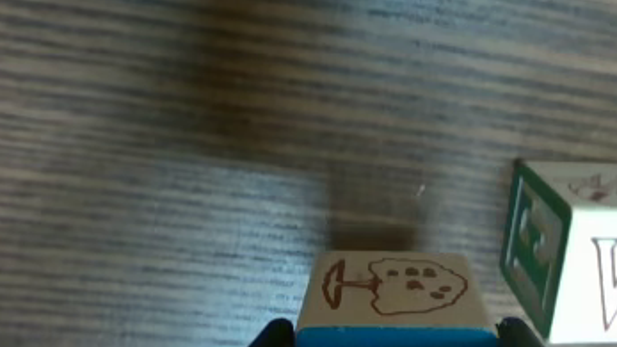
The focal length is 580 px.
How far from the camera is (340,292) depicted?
9.5 cm

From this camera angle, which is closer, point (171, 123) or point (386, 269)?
point (386, 269)

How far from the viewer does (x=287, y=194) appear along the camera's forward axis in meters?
0.130

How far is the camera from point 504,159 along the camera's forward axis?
12.7 cm

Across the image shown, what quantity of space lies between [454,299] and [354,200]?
43 millimetres

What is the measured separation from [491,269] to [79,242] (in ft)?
0.308

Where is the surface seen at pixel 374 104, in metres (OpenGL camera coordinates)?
(0.014, 0.015, -0.123)

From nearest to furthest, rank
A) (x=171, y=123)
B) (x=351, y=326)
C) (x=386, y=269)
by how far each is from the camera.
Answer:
1. (x=351, y=326)
2. (x=386, y=269)
3. (x=171, y=123)

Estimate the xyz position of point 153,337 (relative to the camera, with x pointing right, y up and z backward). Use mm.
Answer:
(-35, -38, -141)

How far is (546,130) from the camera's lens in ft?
0.411

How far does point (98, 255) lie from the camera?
0.134 metres

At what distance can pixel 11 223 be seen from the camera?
13.1 centimetres

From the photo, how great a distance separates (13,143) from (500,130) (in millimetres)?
102

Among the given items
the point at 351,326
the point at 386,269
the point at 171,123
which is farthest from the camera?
the point at 171,123

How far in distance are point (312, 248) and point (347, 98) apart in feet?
0.117

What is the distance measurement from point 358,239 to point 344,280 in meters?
0.034

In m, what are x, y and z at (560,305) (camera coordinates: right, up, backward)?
(0.048, -0.025, -0.105)

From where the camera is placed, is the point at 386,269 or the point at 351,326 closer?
the point at 351,326

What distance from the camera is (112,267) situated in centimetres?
13.5

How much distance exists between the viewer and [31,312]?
0.452 ft

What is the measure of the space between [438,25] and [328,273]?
5.6 cm

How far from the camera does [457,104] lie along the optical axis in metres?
0.123
